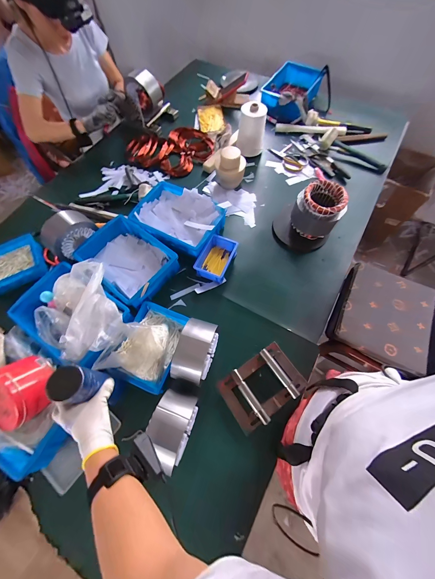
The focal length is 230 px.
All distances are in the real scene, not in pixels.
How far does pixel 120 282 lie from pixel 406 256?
206.4 cm

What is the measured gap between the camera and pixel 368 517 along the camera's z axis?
158 mm

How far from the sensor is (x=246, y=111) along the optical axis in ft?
2.852

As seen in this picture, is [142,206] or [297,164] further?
[297,164]

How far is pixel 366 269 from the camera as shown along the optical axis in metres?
1.059

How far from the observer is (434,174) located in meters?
1.550

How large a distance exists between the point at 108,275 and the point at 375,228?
1752 millimetres

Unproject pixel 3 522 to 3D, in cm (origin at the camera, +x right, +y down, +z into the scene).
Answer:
(-47.1, 51.3, 50.1)

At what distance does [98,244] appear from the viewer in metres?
0.747

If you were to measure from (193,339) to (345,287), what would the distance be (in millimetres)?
837

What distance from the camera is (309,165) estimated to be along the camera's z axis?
955 millimetres

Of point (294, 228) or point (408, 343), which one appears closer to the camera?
point (294, 228)

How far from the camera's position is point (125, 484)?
32.0cm

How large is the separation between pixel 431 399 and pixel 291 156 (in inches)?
40.41

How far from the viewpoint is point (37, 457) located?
20.17 inches

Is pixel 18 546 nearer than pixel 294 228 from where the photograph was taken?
Yes

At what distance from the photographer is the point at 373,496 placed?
167 millimetres

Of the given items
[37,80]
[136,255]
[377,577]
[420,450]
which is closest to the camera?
[377,577]

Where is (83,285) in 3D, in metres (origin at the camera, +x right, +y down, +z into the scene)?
(-0.358, -0.011, 0.610)

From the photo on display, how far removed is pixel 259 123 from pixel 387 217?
1178mm

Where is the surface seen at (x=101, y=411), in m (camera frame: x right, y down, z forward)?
(-0.212, 0.223, 0.415)

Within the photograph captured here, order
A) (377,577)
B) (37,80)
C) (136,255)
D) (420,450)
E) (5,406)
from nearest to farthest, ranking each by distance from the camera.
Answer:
(377,577)
(420,450)
(5,406)
(136,255)
(37,80)

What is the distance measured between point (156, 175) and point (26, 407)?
2.895 feet
